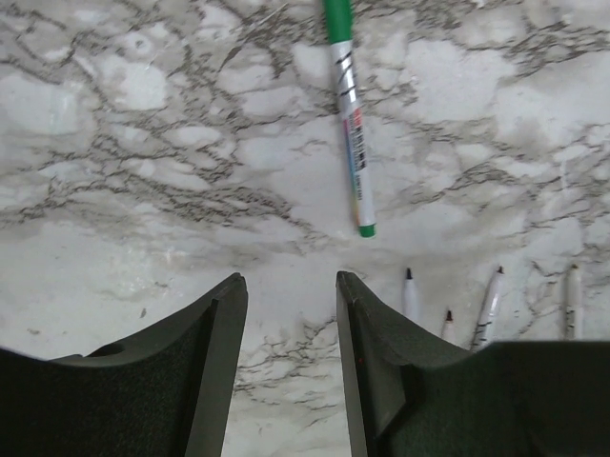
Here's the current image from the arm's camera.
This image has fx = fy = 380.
How far should you strafe to line up with the white-grey pen located at <483, 332>? [inches] Roughly is fine. Write numbers in words.
Answer: five inches to the right
The green cap located at <335, 21>, left of the hand or right of it?
Answer: right
how far forward must the claw go to be level with the white-grey pen located at <483, 332>
[inches] Roughly is fine. Write numbers in words.
Answer: one inch
